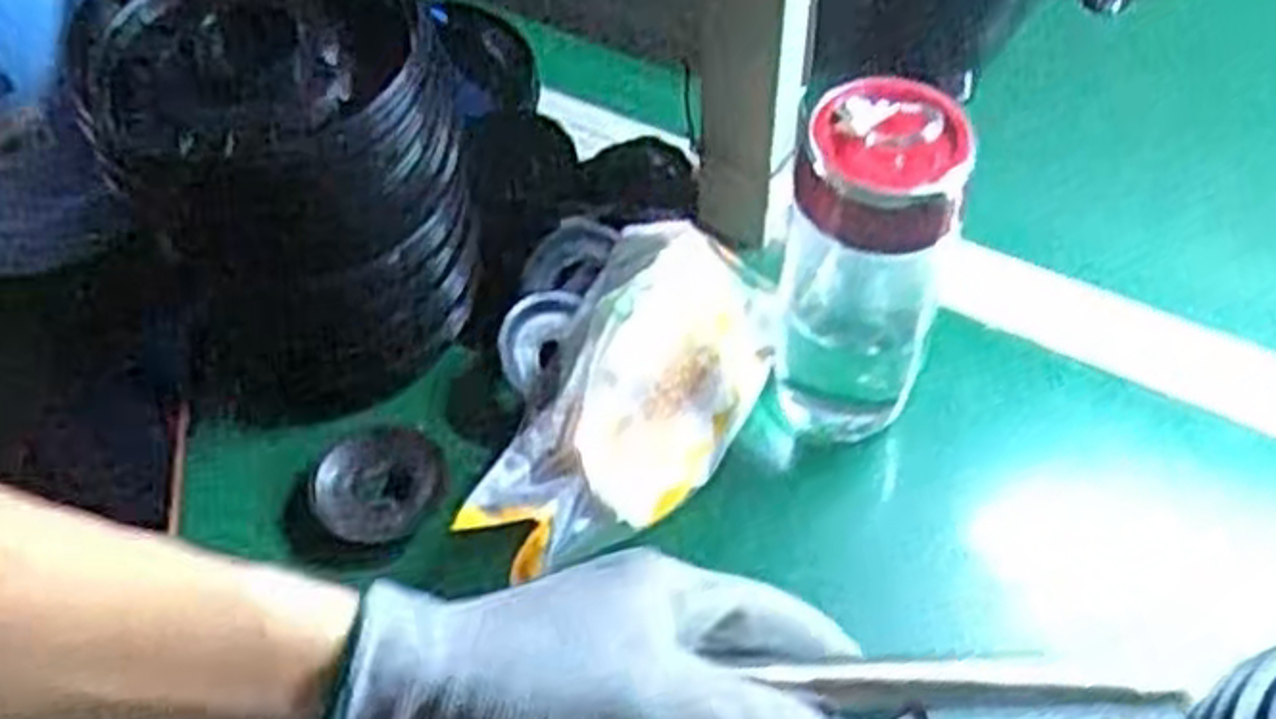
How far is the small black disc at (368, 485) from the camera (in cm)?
60.9
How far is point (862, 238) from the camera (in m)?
0.558
